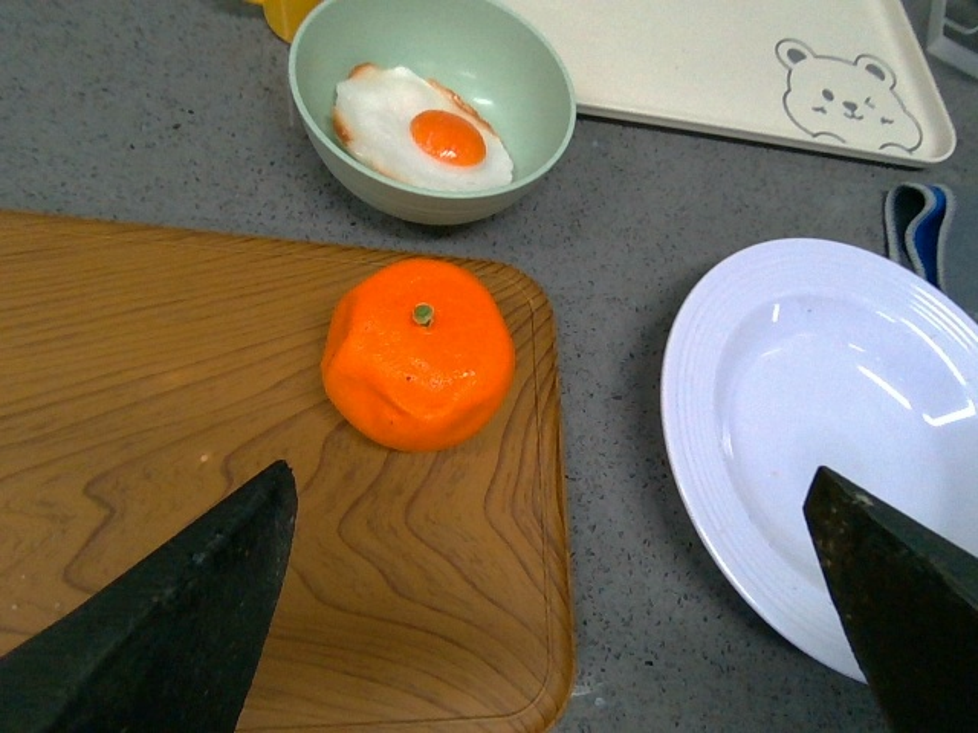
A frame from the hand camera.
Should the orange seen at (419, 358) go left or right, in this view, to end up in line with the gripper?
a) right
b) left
a) right

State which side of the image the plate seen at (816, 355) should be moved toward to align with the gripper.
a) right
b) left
b) left

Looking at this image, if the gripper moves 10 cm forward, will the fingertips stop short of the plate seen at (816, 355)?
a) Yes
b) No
a) Yes

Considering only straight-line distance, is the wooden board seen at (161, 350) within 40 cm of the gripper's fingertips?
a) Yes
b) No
a) Yes

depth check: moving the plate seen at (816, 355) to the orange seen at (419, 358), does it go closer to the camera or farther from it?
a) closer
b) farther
a) closer

